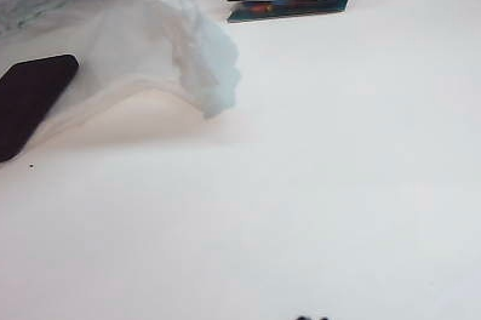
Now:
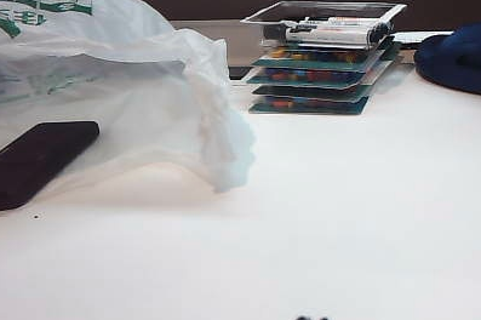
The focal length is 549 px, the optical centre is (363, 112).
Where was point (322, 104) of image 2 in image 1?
[303, 4]
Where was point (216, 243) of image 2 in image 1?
[213, 172]
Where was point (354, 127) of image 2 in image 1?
[339, 26]
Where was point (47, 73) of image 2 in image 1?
[11, 7]
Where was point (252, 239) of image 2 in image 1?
[248, 164]
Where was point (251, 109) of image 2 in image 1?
[230, 18]
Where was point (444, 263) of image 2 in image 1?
[441, 167]
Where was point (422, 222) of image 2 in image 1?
[417, 125]
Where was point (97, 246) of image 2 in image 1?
[96, 190]
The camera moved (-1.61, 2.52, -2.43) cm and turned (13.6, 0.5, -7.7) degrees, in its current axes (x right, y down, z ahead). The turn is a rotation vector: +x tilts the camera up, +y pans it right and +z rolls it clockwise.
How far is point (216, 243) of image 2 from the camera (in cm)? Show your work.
In image 1: (213, 172)
Lens distortion: small
Without the rotation = (213, 172) rotated by (-13.6, -0.5, 7.7) degrees = (184, 287)
Shift in y = 287 - 243 = 44 px
Pixels from centre = 287 - 112 = 175 px
Depth = (focal length × move down - pixels from centre × move ahead) / shift = (549 × 2.52 - 175 × (-2.43)) / 44 = (1383.48 - (-425.25)) / 44 = 1808.73 / 44 = 41.1 cm
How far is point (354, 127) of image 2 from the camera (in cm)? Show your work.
In image 1: (339, 26)
Lens distortion: small
Without the rotation = (339, 26) rotated by (-13.6, -0.5, 7.7) degrees = (337, 154)
Shift in y = 154 - 127 = 27 px
Pixels from centre = 154 - 112 = 42 px
Depth = (focal length × move down - pixels from centre × move ahead) / shift = (549 × 2.52 - 42 × (-2.43)) / 27 = (1383.48 - (-102.06)) / 27 = 1485.54 / 27 = 55.0 cm
